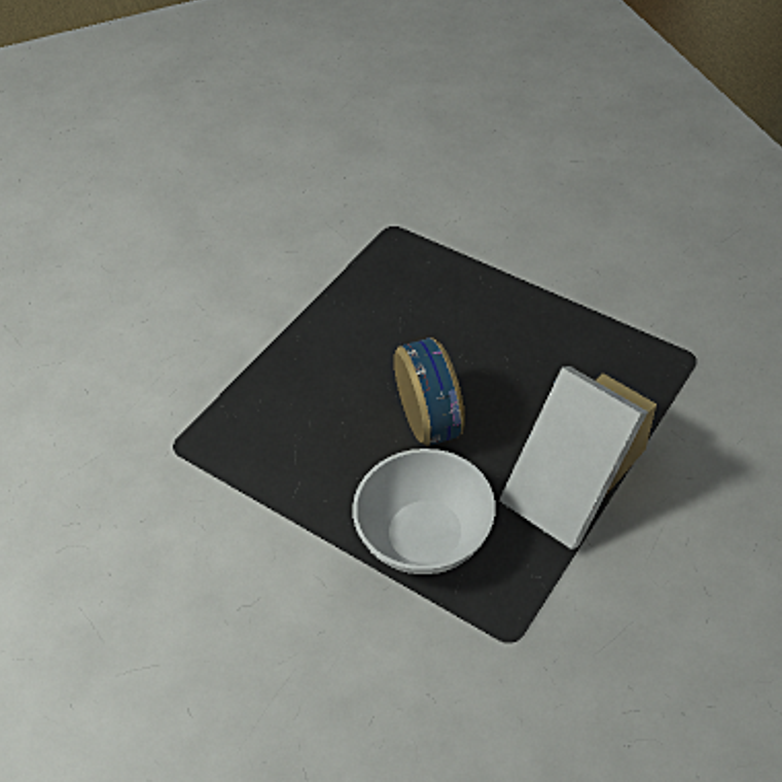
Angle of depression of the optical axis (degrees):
51°
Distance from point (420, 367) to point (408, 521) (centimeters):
12.2 cm
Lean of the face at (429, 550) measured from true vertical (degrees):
88°
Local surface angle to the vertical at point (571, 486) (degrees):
38°
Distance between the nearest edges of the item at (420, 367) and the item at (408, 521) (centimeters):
1.2 cm
